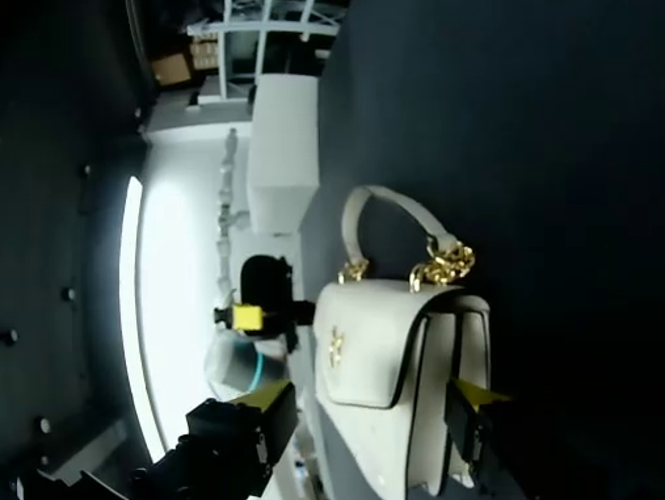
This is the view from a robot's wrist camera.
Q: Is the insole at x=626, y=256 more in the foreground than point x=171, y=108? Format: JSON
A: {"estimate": null}
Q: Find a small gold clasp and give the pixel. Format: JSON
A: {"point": [333, 345]}
